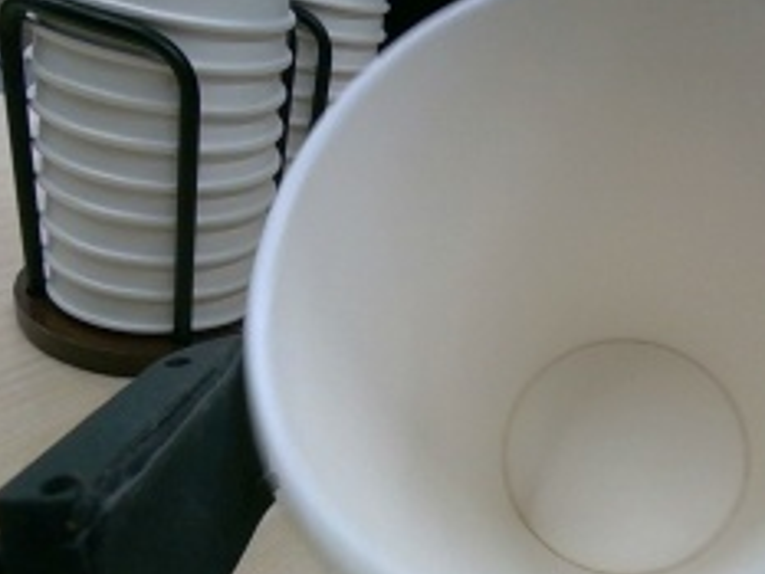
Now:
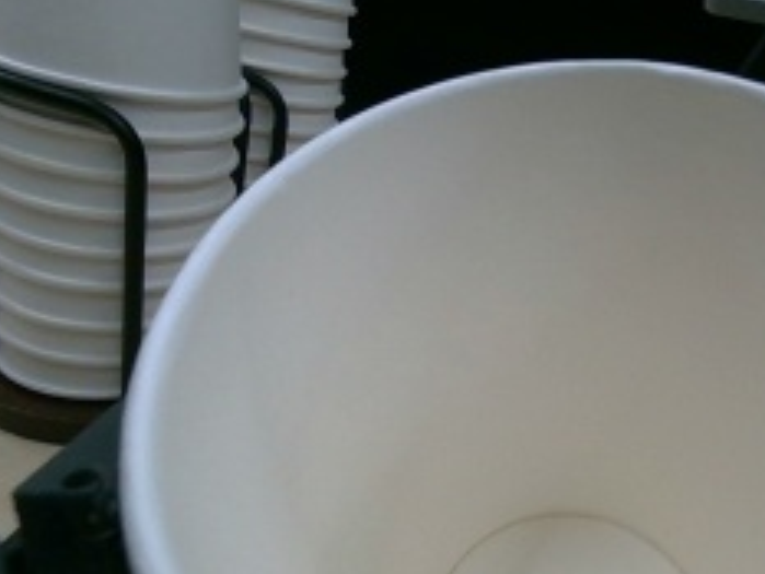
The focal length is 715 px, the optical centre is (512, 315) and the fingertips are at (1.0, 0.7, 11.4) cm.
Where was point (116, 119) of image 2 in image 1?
[170, 48]
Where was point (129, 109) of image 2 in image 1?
[182, 38]
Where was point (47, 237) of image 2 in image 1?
[101, 170]
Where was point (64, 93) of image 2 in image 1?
[117, 21]
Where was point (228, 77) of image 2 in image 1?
[277, 7]
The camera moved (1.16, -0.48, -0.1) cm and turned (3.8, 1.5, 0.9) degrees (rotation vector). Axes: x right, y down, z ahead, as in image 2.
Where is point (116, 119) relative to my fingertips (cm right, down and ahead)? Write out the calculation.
Same point in image 1: (170, 48)
Lens distortion: small
Corrected for the turn = (170, 48) rotated by (-3.8, -1.5, -0.9) degrees = (151, 103)
Disparity in x = 151 - 116 = 35 px
Pixels from centre = 151 - 512 = -361 px
Depth = (focal length * move right - pixels from centre * move ahead) / disparity = (715 * 1.16 - (-361) * (-0.1)) / 35 = (829.4 - 36.1) / 35 = 793.3 / 35 = 22.7 cm
Right of the camera = (x - centre x) * depth / focal length = (116 - 512) * 22.7 / 715 = -12.6 cm
Down from the camera = (y - centre y) * depth / focal length = (119 - 315) * 22.7 / 715 = -6.2 cm
Offset = (right, down, depth) - fingertips = (-12.6, -6.2, 22.7) - (1.0, 0.7, 11.4) = (-13.6, -6.9, 11.3) cm
Would closing now pinch that exact spot? no
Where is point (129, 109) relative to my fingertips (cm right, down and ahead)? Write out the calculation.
Same point in image 1: (182, 38)
Lens distortion: small
Corrected for the turn = (182, 38) rotated by (-3.8, -1.5, -0.9) degrees = (163, 93)
Disparity in x = 163 - 129 = 34 px
Pixels from centre = 163 - 512 = -349 px
Depth = (focal length * move right - pixels from centre * move ahead) / disparity = (715 * 1.16 - (-349) * (-0.1)) / 34 = (829.4 - 34.9) / 34 = 794.5 / 34 = 23.4 cm
Right of the camera = (x - centre x) * depth / focal length = (129 - 512) * 23.4 / 715 = -12.5 cm
Down from the camera = (y - centre y) * depth / focal length = (109 - 315) * 23.4 / 715 = -6.7 cm
Offset = (right, down, depth) - fingertips = (-12.5, -6.7, 23.4) - (1.0, 0.7, 11.4) = (-13.5, -7.4, 12.0) cm
Would closing now pinch that exact spot? no
